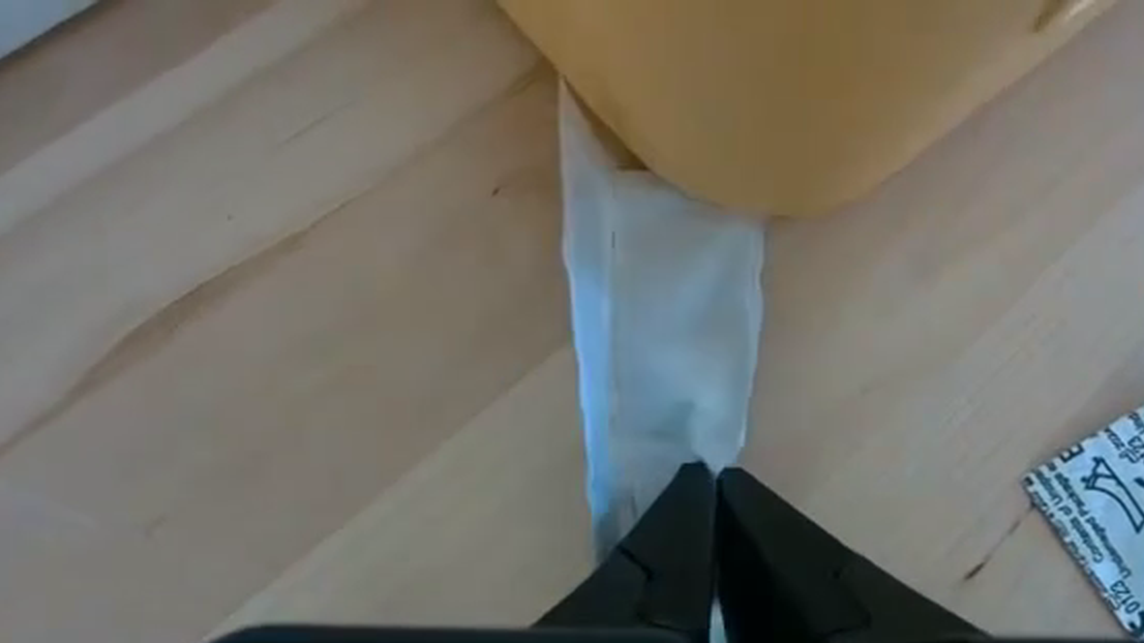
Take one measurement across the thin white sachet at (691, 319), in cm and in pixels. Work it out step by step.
Actual size ≈ 3.1 cm
Endpoints: (572, 323), (762, 317)
Size in pixels = √((762 - 572)² + (323 - 317)²) = 190 px
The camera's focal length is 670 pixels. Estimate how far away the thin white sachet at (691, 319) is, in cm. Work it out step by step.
Depth = focal length · actual size / size in pixels = 670 · 3.1 / 190 = 10.9 cm
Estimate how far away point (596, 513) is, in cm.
10.4
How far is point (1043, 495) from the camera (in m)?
0.105
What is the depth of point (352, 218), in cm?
11.4
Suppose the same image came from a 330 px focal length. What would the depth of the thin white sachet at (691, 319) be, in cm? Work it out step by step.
Depth = focal length · actual size / size in pixels = 330 · 3.1 / 190 = 5.4 cm
